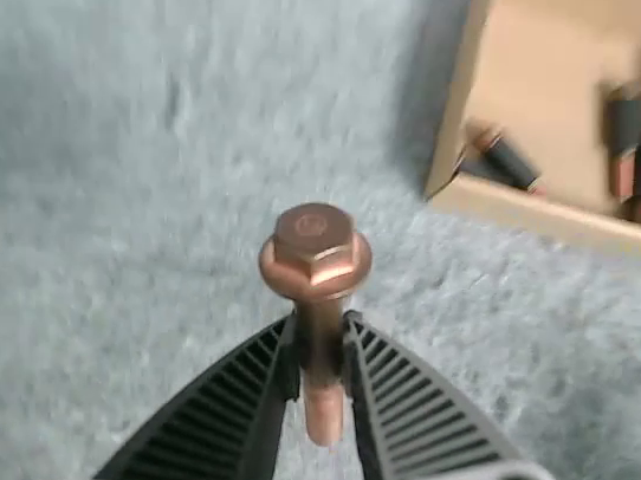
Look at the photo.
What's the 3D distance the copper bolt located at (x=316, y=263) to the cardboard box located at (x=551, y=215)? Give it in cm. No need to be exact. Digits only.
24

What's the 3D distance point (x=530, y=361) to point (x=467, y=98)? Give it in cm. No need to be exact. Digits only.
16

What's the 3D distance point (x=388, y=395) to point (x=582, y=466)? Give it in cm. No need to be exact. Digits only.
28

